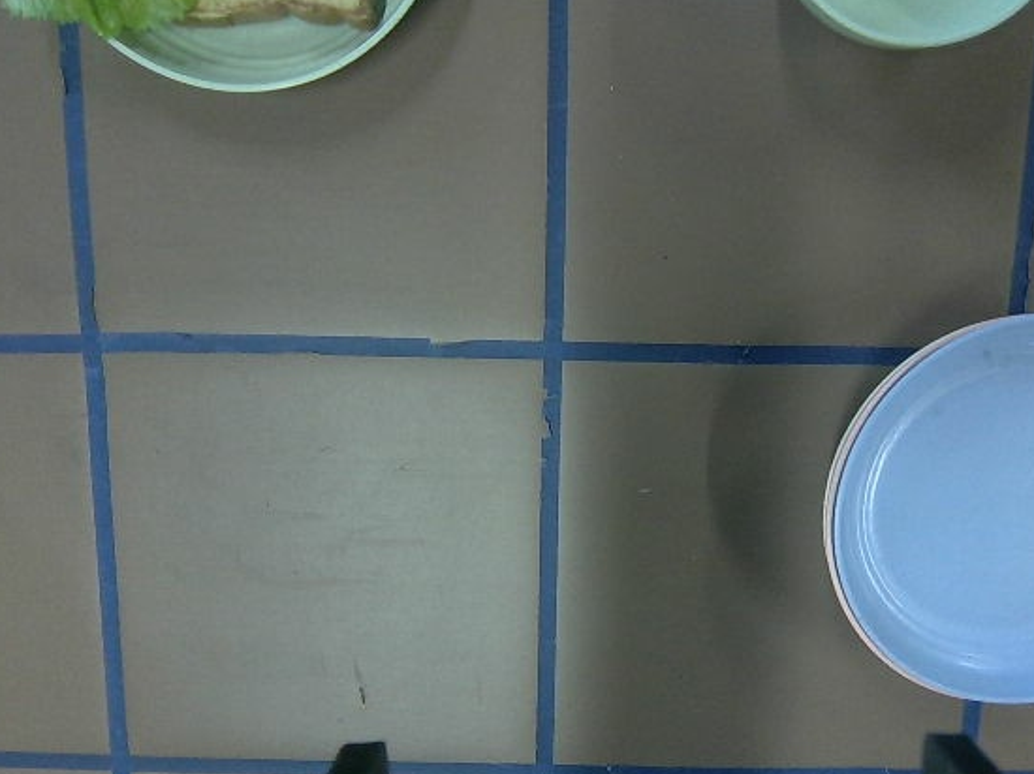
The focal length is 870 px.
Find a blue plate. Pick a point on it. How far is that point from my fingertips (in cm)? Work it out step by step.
Where the fingertips would meet: pixel (649, 757), depth ≈ 16.0 cm
Blue plate: pixel (1001, 526), depth ≈ 47.1 cm
Forward = object depth - fingertip depth = 47.1 - 16.0 = 31.1 cm
Right of the fingertips ≈ 21.4 cm
Down from the fingertips ≈ -1.3 cm
Distance = √(forward² + right² + down²) = √(31.1² + 21.4² + (-1.3)²) = 37.8 cm
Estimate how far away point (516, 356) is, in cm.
46.1
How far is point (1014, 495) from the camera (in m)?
0.468
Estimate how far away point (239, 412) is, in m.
0.465
